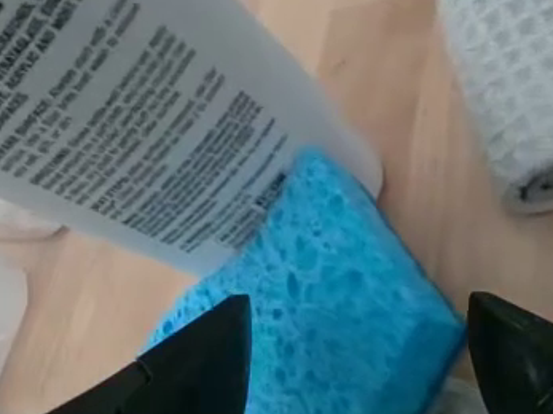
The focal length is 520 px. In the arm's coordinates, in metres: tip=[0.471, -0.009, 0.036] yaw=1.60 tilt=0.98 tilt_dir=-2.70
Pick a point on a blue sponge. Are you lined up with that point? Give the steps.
Blue sponge: at (319, 325)
Where the gripper would land if it went straight down: (374, 323)
Error right in the image ≈ -0.015 m
Error up in the image ≈ 0.002 m
Image right, in the arm's axes = (cos(yaw), sin(yaw)) = (cos(1.60), sin(1.60)) = (-0.029, 1.000)
Image up, in the arm's axes = (-sin(yaw), cos(yaw)) = (-1.000, -0.029)
Move = error right · image right + error up · image up = -0.015 · (-0.029, 1.000) + 0.002 · (-1.000, -0.029) = (-0.002, -0.015) m
New position = tip + move = (0.471, -0.009) + (-0.002, -0.015) = (0.469, -0.024) m
Length of the move = √((-0.002)² + (-0.015)²) = 0.015 m
Lined up (within 0.02 m)? 0.015 < 0.02, so yes
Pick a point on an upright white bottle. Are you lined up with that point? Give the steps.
Upright white bottle: at (80, 104)
Where the gripper would land if it went straight down: (374, 323)
Error right in the image ≈ -0.031 m
Error up in the image ≈ 0.031 m
Image right, in the arm's axes = (cos(yaw), sin(yaw)) = (cos(1.60), sin(1.60)) = (-0.029, 1.000)
Image up, in the arm's axes = (-sin(yaw), cos(yaw)) = (-1.000, -0.029)
Move = error right · image right + error up · image up = -0.031 · (-0.029, 1.000) + 0.031 · (-1.000, -0.029) = (-0.030, -0.032) m
New position = tip + move = (0.471, -0.009) + (-0.030, -0.032) = (0.441, -0.041) m
Length of the move = √((-0.030)² + (-0.032)²) = 0.044 m
Lined up (within 0.02 m)? 0.044 ≥ 0.02, so no
